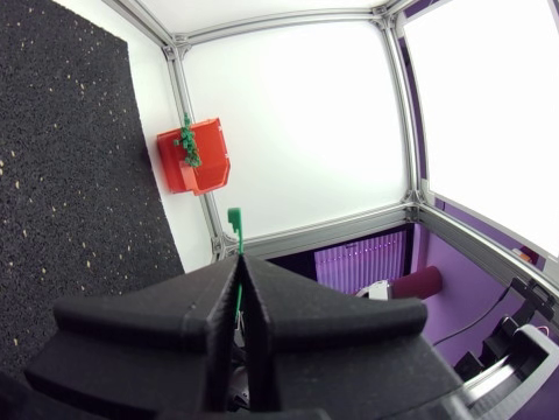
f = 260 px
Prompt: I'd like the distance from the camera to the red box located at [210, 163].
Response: The distance between the camera and the red box located at [210, 163] comes out to 0.701 m.

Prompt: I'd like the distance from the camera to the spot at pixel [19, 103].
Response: The distance between the camera and the spot at pixel [19, 103] comes out to 0.123 m.

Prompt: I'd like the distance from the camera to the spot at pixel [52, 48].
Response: The distance between the camera and the spot at pixel [52, 48] comes out to 0.159 m.

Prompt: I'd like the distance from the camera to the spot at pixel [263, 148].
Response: The distance between the camera and the spot at pixel [263, 148] comes out to 0.834 m.

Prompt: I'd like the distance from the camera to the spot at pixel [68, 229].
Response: The distance between the camera and the spot at pixel [68, 229] comes out to 0.186 m.

